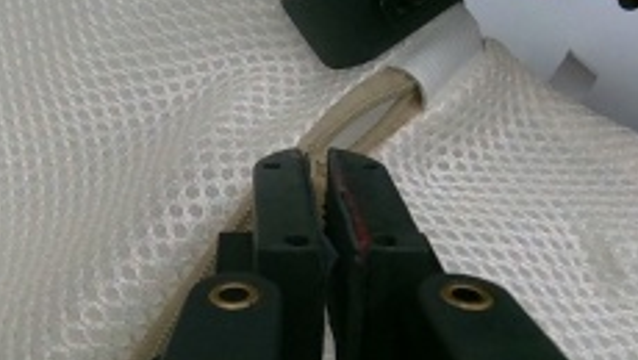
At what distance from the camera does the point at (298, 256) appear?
Roughly 0.077 m from the viewpoint.
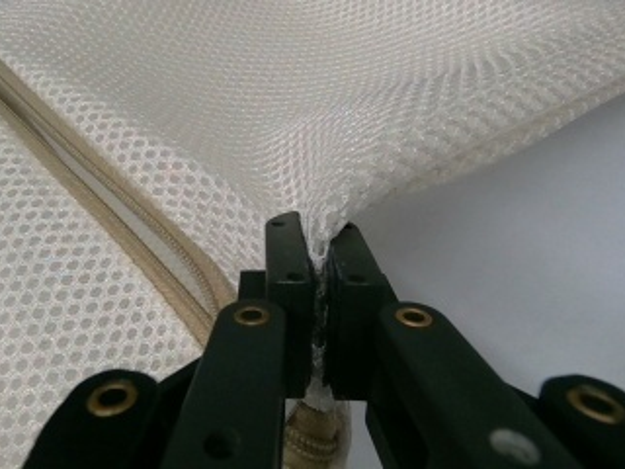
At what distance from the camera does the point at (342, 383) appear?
Roughly 0.080 m from the viewpoint.
